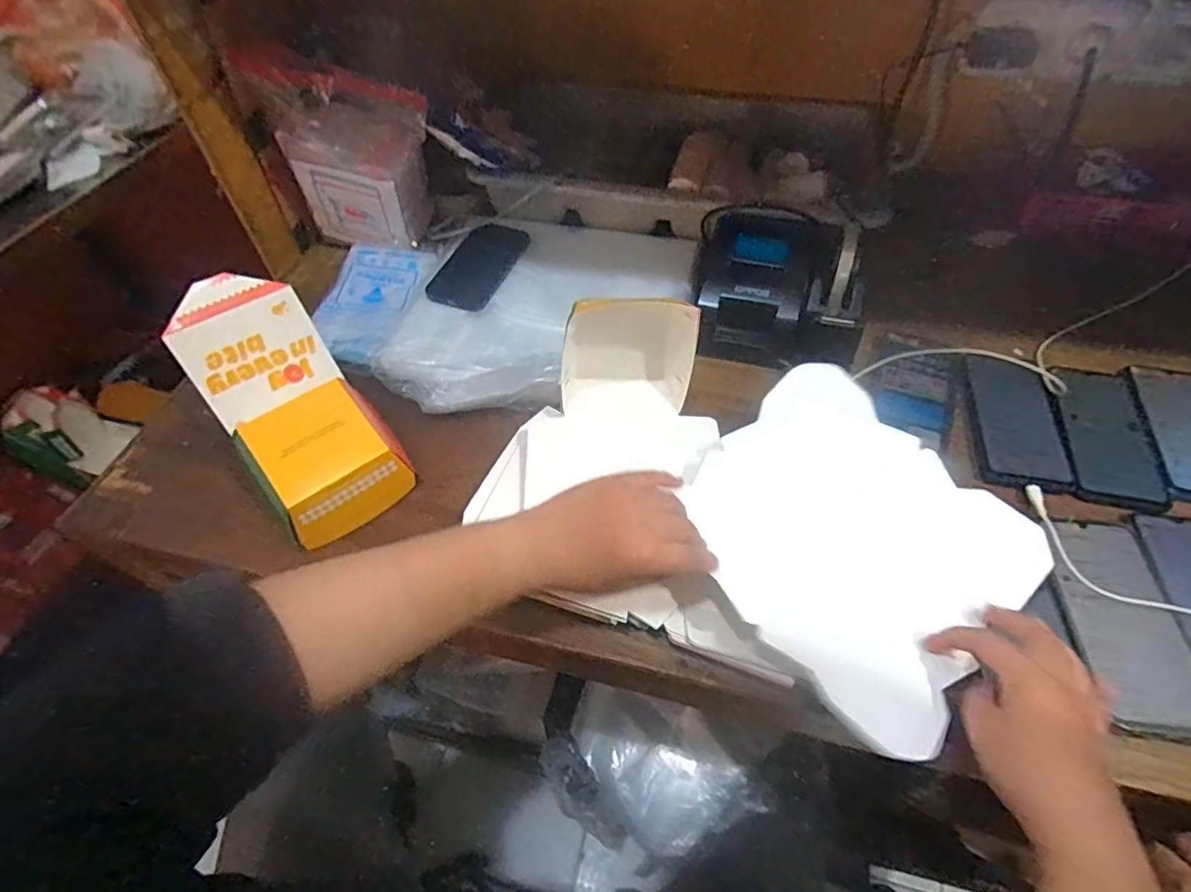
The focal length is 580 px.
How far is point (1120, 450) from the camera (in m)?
0.523
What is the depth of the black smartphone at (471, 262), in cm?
66.6
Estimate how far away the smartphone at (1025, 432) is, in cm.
55.2
